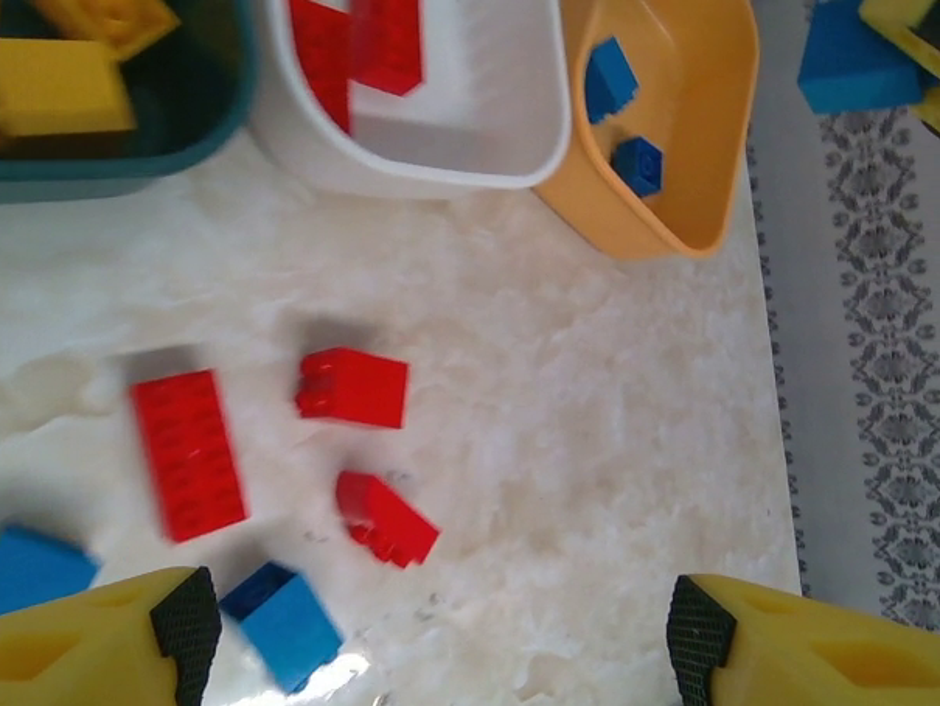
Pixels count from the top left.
**If only the right half of the picture were blacked out, would the blue brick seen at (855, 70) be mostly blacked out too?
A: yes
B: no**
A

**If you nudge a selection box from the blue brick seen at (855, 70) to the yellow brick seen at (129, 27) on this image using arrow keys, do you press right or left?
A: right
B: left**
B

